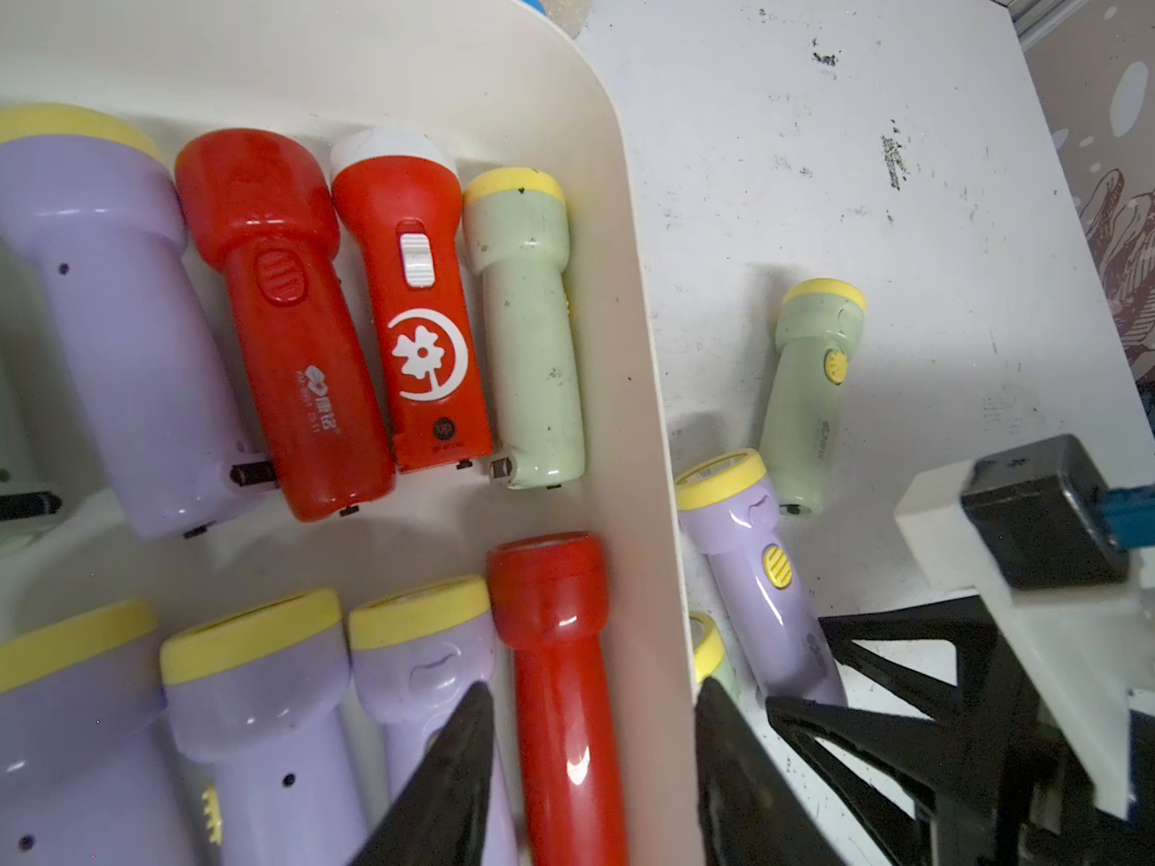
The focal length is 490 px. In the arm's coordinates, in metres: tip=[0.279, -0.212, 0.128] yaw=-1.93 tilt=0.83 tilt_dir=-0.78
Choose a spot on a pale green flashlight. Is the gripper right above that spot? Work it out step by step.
Pale green flashlight: at (823, 304)
Where the gripper would land: (498, 642)
Offset right in the picture ≈ 0.170 m
Offset up in the picture ≈ 0.150 m
Picture right, in the arm's axes = (cos(yaw), sin(yaw)) = (cos(-1.93), sin(-1.93)) = (-0.352, -0.936)
Picture up, in the arm's axes = (-sin(yaw), cos(yaw)) = (0.936, -0.352)
Move = offset right × picture right + offset up × picture up = 0.170 × (-0.352, -0.936) + 0.150 × (0.936, -0.352) = (0.081, -0.212) m
Target = tip + move = (0.279, -0.212) + (0.081, -0.212) = (0.360, -0.424) m
Length of the move = √(0.081² + (-0.212)²) = 0.227 m
Lined up (within 0.02 m)? 0.227 ≥ 0.02, so no
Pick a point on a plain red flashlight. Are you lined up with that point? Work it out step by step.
Plain red flashlight: at (255, 193)
Where the gripper would land: (498, 642)
Offset right in the picture ≈ -0.088 m
Offset up in the picture ≈ 0.134 m
Picture right, in the arm's axes = (cos(yaw), sin(yaw)) = (cos(-1.93), sin(-1.93)) = (-0.352, -0.936)
Picture up, in the arm's axes = (-sin(yaw), cos(yaw)) = (0.936, -0.352)
Move = offset right × picture right + offset up × picture up = -0.088 × (-0.352, -0.936) + 0.134 × (0.936, -0.352) = (0.156, 0.035) m
Target = tip + move = (0.279, -0.212) + (0.156, 0.035) = (0.435, -0.177) m
Length of the move = √(0.156² + 0.035²) = 0.160 m
Lined up (within 0.02 m)? 0.160 ≥ 0.02, so no
